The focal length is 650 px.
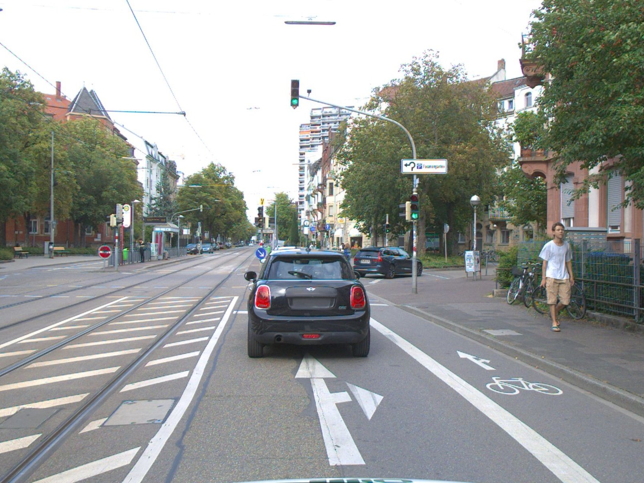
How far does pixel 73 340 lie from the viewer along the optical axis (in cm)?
1066

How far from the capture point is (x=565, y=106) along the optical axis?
971 cm

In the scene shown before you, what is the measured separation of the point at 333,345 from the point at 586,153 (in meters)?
4.26

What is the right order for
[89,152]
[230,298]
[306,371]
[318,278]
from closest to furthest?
[306,371] → [318,278] → [230,298] → [89,152]

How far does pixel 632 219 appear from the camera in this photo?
19.6m

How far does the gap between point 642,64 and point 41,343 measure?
29.9 ft

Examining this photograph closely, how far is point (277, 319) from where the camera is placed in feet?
27.2

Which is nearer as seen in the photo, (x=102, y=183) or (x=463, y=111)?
(x=463, y=111)

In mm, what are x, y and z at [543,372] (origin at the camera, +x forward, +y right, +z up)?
(8049, 2754, -1547)

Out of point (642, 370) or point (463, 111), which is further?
point (463, 111)

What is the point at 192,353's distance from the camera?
921 centimetres

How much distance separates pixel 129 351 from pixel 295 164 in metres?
47.1

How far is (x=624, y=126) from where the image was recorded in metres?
7.90

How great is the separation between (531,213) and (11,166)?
39.3 metres

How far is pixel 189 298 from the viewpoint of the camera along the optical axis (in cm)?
1897

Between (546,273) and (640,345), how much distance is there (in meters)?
2.22

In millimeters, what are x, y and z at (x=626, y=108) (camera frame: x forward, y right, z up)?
(7836, 3682, 1533)

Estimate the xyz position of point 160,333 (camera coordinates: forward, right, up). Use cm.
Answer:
(1158, -287, -155)

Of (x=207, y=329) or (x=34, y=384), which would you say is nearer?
(x=34, y=384)

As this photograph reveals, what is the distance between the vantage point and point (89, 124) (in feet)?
259

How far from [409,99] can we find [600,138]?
113ft

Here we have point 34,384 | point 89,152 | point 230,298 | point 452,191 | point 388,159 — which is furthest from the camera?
point 89,152

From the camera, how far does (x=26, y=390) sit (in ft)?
23.0
